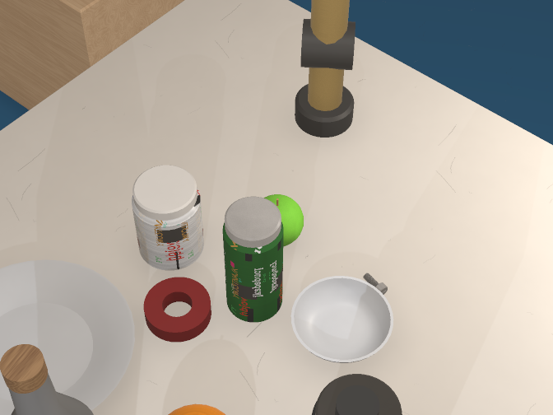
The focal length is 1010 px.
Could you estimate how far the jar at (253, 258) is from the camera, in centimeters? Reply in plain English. The camera is 99.2 cm from the jar at (253, 258).
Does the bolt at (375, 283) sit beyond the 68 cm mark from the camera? yep
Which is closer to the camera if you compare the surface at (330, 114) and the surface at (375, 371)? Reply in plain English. the surface at (375, 371)
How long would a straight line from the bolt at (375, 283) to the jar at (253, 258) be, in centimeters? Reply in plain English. ~17.7 cm
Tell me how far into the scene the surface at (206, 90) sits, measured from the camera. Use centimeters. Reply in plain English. I'd estimate 131.1 cm.
